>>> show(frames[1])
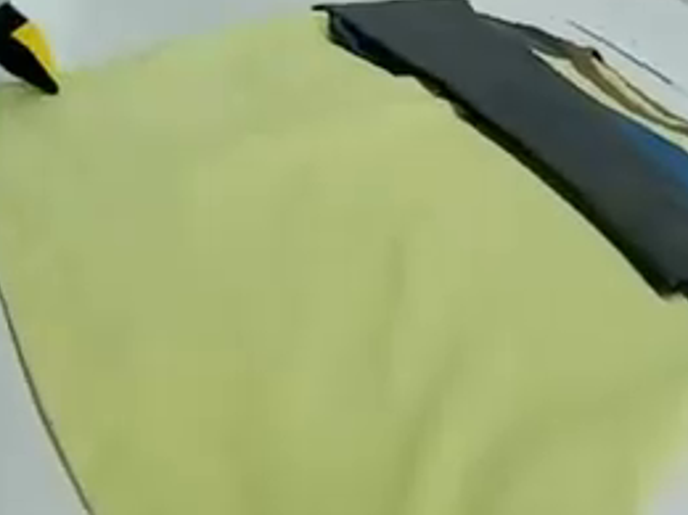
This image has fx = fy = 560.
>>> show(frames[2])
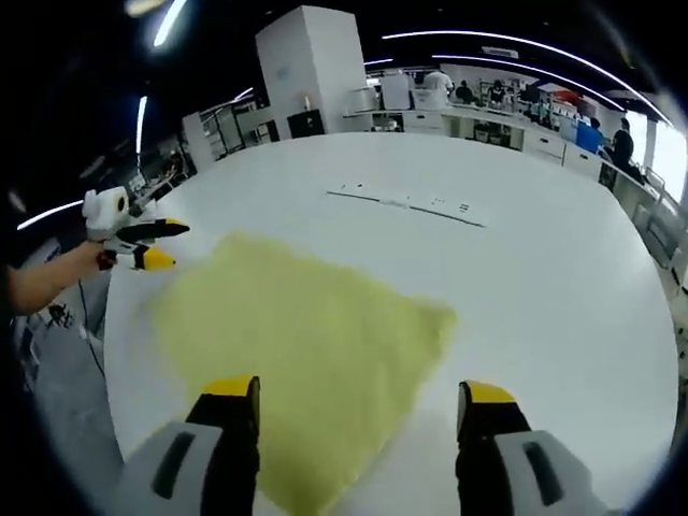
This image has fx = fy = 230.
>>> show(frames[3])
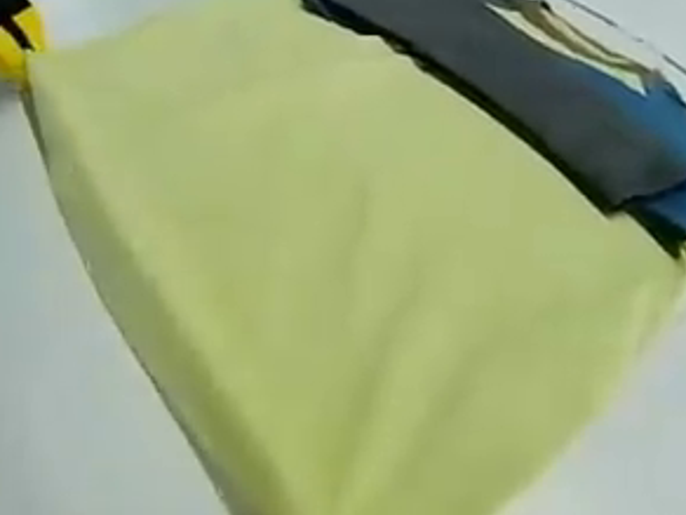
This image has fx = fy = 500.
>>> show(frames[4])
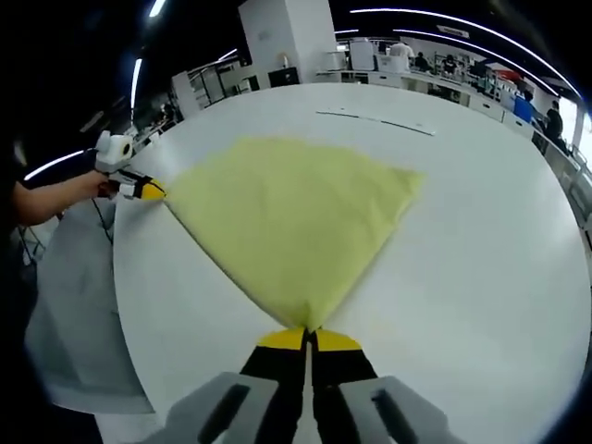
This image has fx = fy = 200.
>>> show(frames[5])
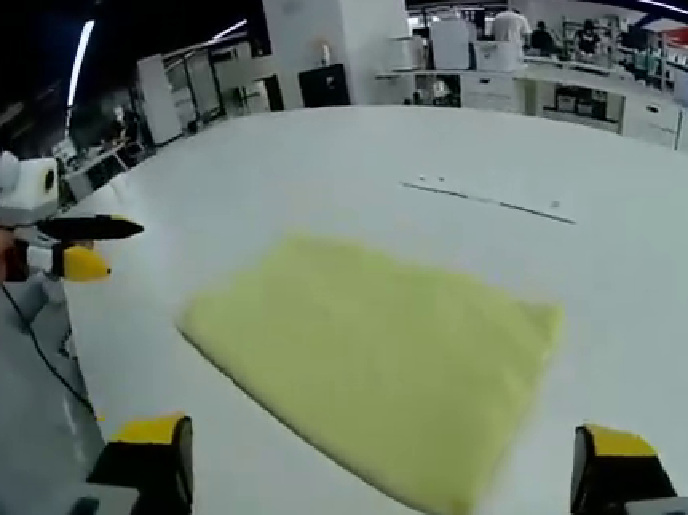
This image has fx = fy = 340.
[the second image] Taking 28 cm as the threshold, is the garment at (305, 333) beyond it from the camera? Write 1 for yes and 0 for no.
0
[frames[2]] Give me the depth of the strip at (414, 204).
34.3 cm
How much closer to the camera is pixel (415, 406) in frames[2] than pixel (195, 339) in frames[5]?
20.3 cm
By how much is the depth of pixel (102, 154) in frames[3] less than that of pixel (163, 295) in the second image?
6.9 cm
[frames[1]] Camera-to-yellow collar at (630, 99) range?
35.5 cm
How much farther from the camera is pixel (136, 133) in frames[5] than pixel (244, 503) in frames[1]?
413.8 cm
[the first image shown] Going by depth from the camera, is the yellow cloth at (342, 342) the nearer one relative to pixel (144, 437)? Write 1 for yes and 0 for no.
0
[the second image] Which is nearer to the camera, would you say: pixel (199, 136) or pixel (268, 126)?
pixel (268, 126)
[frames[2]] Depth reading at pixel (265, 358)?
18.4 cm
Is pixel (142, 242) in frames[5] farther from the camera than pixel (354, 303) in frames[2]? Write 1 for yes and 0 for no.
1
